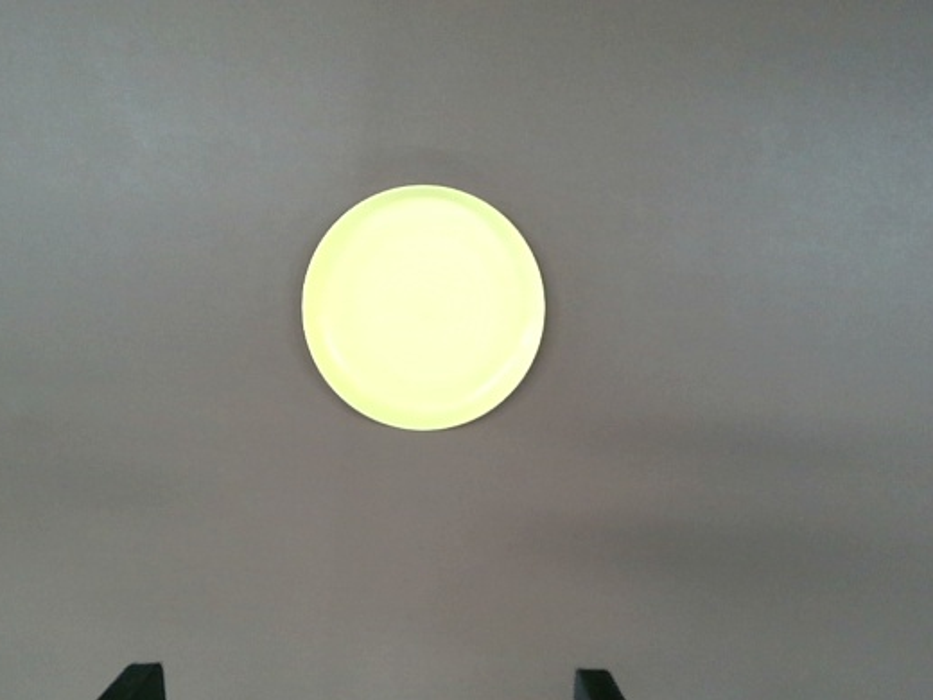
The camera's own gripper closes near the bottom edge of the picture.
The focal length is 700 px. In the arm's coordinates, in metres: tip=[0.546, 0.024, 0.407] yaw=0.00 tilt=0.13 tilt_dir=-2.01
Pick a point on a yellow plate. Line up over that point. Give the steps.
Yellow plate: at (424, 297)
Going straight down, the gripper lands at: (431, 391)
Error right in the picture ≈ -0.004 m
Error up in the picture ≈ 0.075 m
Picture right, in the arm's axes = (cos(yaw), sin(yaw)) = (cos(0.00), sin(0.00)) = (1.000, 0.000)
Picture up, in the arm's axes = (-sin(yaw), cos(yaw)) = (0.000, 1.000)
Move = error right * picture right + error up * picture up = -0.004 * (1.000, 0.000) + 0.075 * (0.000, 1.000) = (-0.004, 0.075) m
Goal = tip + move = (0.546, 0.024) + (-0.004, 0.075) = (0.542, 0.099) m
Length of the move = sqrt((-0.004)^2 + 0.075^2) = 0.075 m
Already lined up (within 0.02 m)? 0.075 >= 0.02, so no
